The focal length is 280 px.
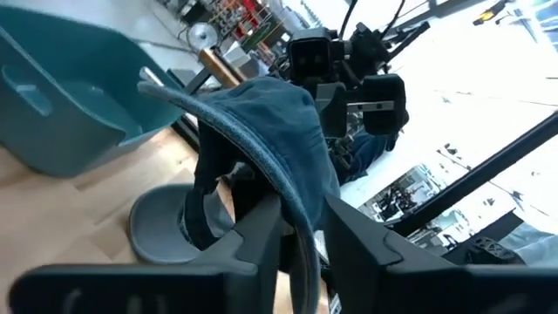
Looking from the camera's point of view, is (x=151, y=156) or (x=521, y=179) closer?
(x=151, y=156)

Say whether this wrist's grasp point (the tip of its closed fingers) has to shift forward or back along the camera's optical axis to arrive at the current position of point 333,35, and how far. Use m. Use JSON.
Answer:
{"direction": "forward", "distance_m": 0.217}

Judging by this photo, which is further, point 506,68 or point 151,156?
point 506,68

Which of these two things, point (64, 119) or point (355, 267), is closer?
point (355, 267)

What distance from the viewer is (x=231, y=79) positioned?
1.633m

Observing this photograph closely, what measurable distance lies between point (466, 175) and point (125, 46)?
0.789 metres

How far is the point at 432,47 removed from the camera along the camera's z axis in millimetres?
4002

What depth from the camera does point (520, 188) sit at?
372.3cm

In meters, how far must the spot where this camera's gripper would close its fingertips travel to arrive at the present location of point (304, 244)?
0.017

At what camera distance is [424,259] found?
6.0cm

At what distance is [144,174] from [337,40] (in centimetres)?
38.2

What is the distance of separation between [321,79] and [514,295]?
12.33 inches

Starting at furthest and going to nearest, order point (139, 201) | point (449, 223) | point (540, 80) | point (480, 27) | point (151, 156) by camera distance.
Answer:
point (449, 223) → point (480, 27) → point (540, 80) → point (151, 156) → point (139, 201)

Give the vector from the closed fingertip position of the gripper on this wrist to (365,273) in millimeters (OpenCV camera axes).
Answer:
(10, 9, -41)

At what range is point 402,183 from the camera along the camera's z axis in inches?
189.19

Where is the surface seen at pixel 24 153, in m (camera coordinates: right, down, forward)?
(-0.299, -0.006, 0.326)

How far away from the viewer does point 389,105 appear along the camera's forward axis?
1.008 feet

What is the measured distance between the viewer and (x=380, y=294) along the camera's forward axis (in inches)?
2.43

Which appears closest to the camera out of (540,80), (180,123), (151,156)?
(151,156)

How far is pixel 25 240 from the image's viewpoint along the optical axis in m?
0.283

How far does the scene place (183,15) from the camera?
5.017 m

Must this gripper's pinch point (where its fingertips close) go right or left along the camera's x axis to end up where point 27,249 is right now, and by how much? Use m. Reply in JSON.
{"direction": "left", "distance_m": 0.263}

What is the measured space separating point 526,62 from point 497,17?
589 mm

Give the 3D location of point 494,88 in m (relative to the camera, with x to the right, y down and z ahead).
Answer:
(2.725, -0.903, 3.559)

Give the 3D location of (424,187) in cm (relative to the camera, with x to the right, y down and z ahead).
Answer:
(240.0, 46.3, 471.0)

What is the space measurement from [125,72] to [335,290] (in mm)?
736
